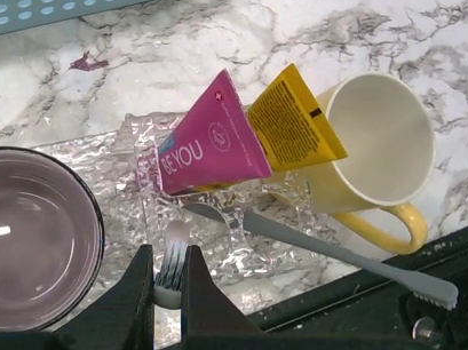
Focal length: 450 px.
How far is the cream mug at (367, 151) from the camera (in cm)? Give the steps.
Actual size ≈ 11.1 cm
Edges: (360, 235), (375, 73)
Size in pixels = √((375 − 360)² + (235 − 73)²) = 163 px
Distance = focal length × actual size ÷ size in pixels = 450 × 11.1 ÷ 163 = 30.6 cm
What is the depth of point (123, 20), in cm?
33.5
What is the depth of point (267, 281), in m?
0.342
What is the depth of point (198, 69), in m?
0.349
